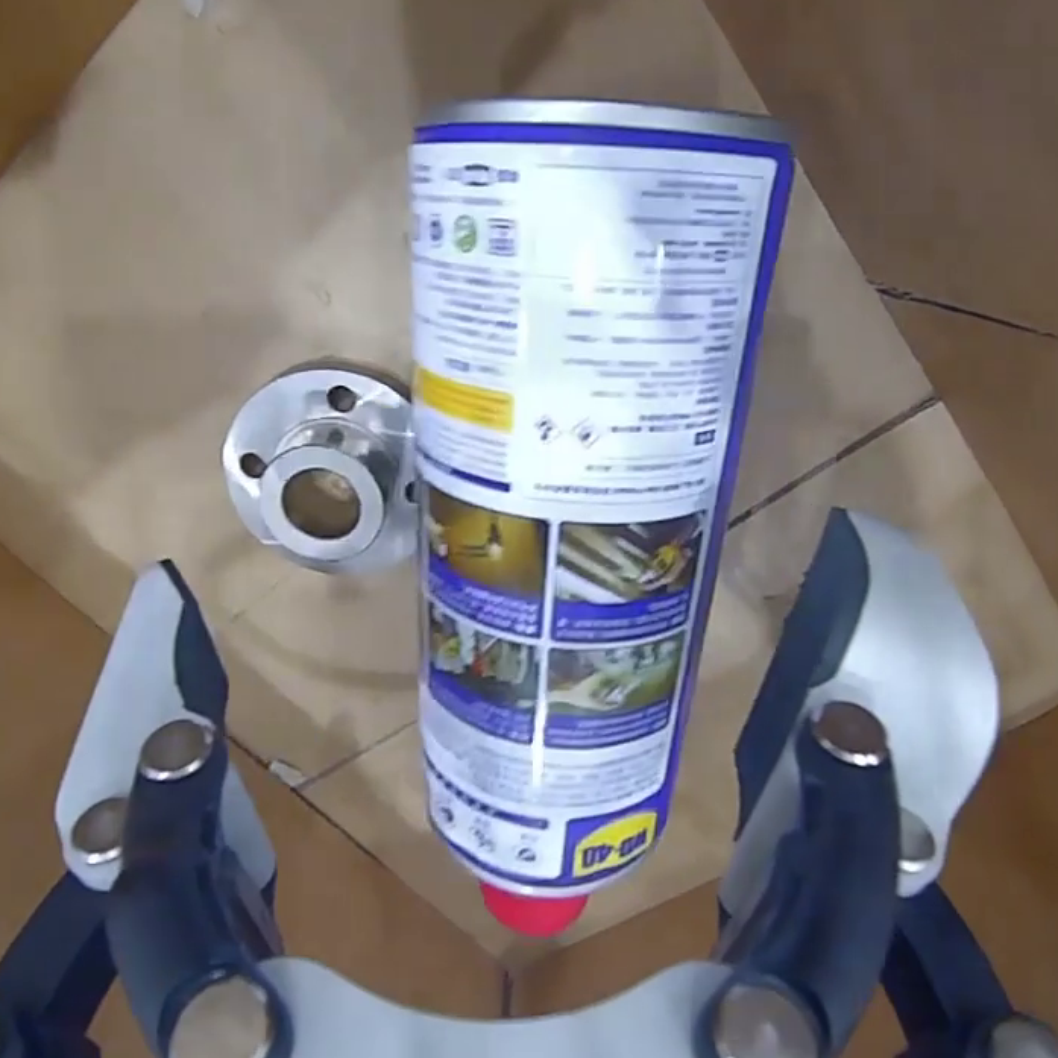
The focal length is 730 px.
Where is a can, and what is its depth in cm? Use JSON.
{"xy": [595, 252], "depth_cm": 10.5}
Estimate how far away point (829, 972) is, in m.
0.07
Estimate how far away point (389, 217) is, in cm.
16.9
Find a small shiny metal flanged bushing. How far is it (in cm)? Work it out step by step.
Position in the image: (319, 457)
Opposite edges: (311, 365), (326, 569)
Size in pixels = √((326 − 311)² + (569 − 365)²) = 205 px
Real size ≈ 5.2 cm
Distance from the camera = focal length × real size / size in pixels = 730 × 5.2 / 205 = 18.5 cm
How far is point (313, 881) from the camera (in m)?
0.24
